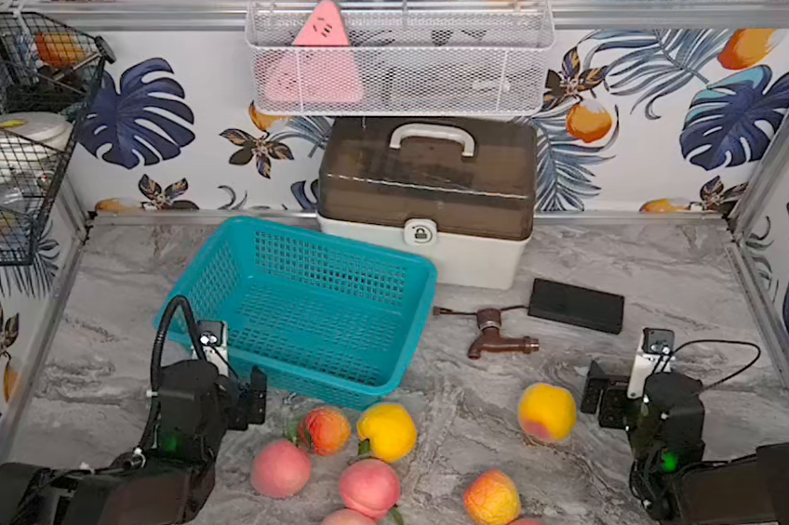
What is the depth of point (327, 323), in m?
1.093
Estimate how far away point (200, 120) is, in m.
1.126
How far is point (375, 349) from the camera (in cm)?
104.7
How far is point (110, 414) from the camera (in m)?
1.000
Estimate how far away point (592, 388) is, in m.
0.900
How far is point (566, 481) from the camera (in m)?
0.932
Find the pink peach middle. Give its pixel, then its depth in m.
(369, 488), 0.854 m
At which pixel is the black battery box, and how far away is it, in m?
(558, 301), 1.107 m
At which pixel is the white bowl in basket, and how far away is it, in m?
(21, 148), 0.815 m
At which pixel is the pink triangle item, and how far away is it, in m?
(319, 67), 0.918 m
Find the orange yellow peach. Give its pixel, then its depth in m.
(491, 497), 0.857 m
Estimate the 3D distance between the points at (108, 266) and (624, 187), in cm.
91.4
